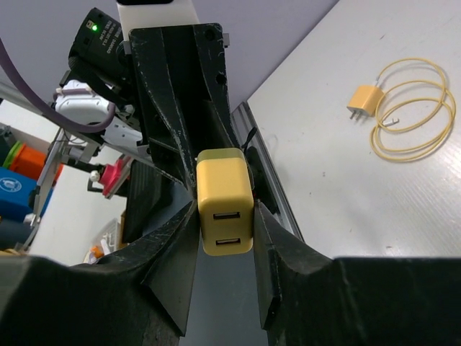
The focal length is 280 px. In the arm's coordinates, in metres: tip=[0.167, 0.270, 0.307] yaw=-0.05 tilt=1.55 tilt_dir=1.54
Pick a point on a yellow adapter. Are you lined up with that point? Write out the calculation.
Yellow adapter: pixel (226, 202)
Spot straight below the gripper: (226, 206)
Offset right in the image: about 0.014 m
Offset up in the image: about -0.009 m
Image right, in the arm's axes = (cos(yaw), sin(yaw)) = (cos(-0.05), sin(-0.05)) = (0.999, -0.050)
Image up, in the arm's axes = (-sin(yaw), cos(yaw)) = (0.050, 0.999)
Move = offset right * image right + offset up * image up = 0.014 * (0.999, -0.050) + (-0.009) * (0.050, 0.999) = (0.014, -0.010) m
Target = tip + move = (0.167, 0.270) + (0.014, -0.010) = (0.181, 0.260) m
Distance to move = sqrt(0.014^2 + (-0.010)^2) = 0.017 m
Lined up (within 0.02 m)? 0.017 < 0.02, so yes
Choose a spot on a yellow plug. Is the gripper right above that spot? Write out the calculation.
Yellow plug: pixel (367, 96)
Spot straight below the gripper: (226, 206)
Offset right in the image: about 0.031 m
Offset up in the image: about 0.301 m
Image right, in the arm's axes = (cos(yaw), sin(yaw)) = (cos(-0.05), sin(-0.05)) = (0.999, -0.050)
Image up, in the arm's axes = (-sin(yaw), cos(yaw)) = (0.050, 0.999)
Move = offset right * image right + offset up * image up = 0.031 * (0.999, -0.050) + 0.301 * (0.050, 0.999) = (0.046, 0.299) m
Target = tip + move = (0.167, 0.270) + (0.046, 0.299) = (0.213, 0.569) m
Distance to move = sqrt(0.046^2 + 0.299^2) = 0.303 m
Lined up (within 0.02 m)? 0.303 >= 0.02, so no
